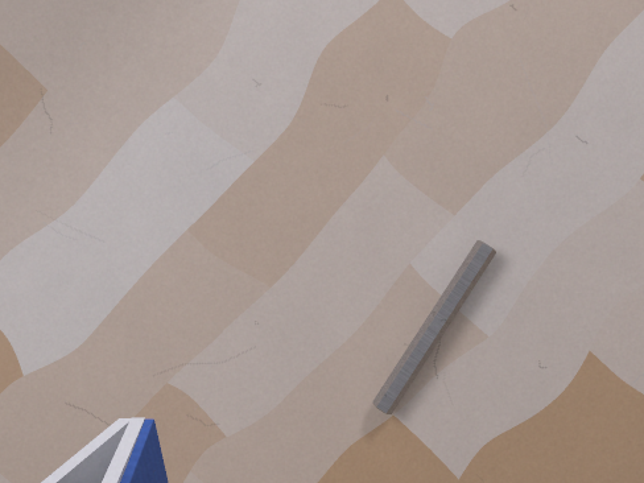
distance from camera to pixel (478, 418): 21 cm
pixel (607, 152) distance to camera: 20 cm
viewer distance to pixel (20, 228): 22 cm
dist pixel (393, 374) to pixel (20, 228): 11 cm
